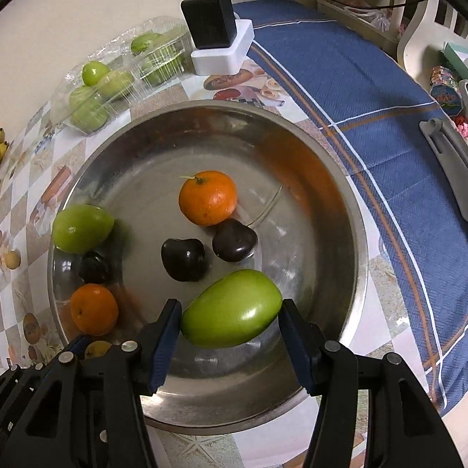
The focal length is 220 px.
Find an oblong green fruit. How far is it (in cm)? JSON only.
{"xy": [232, 309], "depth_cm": 10.1}
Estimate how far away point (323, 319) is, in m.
0.12
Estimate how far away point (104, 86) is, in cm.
16.8
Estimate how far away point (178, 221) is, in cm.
16.0
